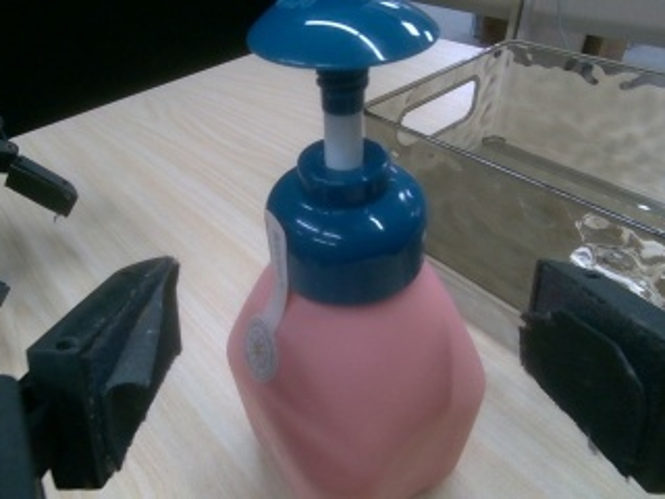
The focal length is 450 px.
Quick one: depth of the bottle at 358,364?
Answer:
The z-distance from the camera to the bottle at 358,364 is 4.2 inches.
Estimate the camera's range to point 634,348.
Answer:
Relative to the camera, point 634,348 sits at a depth of 2.9 inches.
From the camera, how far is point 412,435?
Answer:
The estimated depth of point 412,435 from the camera is 4.8 inches.
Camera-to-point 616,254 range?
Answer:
The z-distance from the camera to point 616,254 is 7.1 inches.
